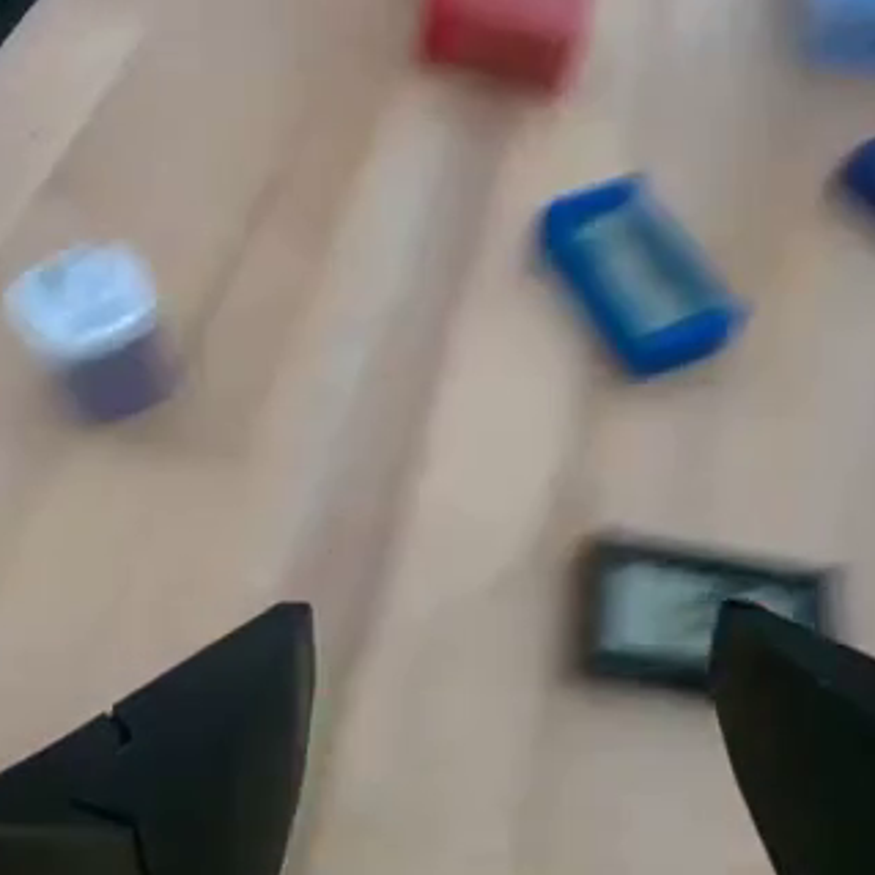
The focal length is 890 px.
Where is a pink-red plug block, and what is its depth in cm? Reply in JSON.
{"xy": [503, 28], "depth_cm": 30.3}
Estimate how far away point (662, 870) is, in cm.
19.5
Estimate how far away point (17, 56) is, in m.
0.308
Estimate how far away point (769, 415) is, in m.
0.258
